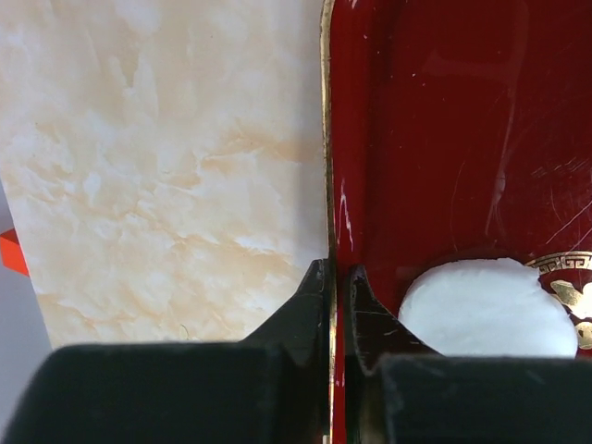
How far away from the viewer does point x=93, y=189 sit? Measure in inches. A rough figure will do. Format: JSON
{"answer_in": 7}
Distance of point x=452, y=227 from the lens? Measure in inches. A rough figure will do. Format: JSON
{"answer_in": 5}
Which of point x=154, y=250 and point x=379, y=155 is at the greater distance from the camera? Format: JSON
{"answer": "point x=154, y=250"}
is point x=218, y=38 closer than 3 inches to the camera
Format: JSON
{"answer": false}
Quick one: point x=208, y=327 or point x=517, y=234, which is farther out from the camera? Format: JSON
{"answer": "point x=208, y=327"}
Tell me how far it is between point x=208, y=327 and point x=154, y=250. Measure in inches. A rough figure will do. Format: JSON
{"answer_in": 2}
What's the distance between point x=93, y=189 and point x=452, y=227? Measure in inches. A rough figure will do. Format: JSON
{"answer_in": 6}
